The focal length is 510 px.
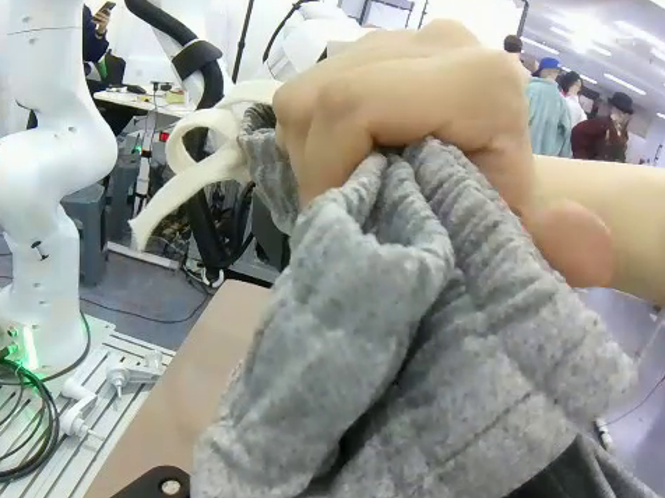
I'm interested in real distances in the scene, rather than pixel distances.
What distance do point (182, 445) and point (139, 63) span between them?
9.349 feet

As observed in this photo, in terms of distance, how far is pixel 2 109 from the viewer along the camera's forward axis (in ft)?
9.35

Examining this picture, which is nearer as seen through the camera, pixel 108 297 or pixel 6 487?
pixel 6 487

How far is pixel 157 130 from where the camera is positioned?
7.701ft

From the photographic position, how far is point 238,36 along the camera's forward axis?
7.752 ft

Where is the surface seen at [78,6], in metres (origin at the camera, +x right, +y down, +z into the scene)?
(-0.341, -0.339, 0.577)

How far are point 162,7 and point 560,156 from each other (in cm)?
367.6

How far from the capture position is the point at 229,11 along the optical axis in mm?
2307

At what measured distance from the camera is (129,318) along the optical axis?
2.08 meters

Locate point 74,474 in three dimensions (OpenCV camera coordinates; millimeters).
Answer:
(-349, 309, 579)

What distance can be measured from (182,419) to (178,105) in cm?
194.2

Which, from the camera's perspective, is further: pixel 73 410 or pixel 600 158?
pixel 600 158

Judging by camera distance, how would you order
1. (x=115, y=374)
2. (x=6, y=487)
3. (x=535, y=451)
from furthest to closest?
(x=115, y=374), (x=6, y=487), (x=535, y=451)

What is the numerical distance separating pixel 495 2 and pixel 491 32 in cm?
30.0

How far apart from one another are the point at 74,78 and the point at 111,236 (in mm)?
2057

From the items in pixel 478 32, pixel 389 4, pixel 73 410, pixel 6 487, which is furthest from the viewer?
pixel 389 4

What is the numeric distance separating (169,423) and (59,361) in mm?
317

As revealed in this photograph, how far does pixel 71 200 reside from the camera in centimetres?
203.3

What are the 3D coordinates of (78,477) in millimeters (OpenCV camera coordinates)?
(-341, 311, 576)

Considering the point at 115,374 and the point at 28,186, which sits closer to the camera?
the point at 28,186

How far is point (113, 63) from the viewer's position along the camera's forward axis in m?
2.75

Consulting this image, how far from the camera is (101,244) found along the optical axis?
7.204ft

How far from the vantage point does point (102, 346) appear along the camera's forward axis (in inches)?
31.62
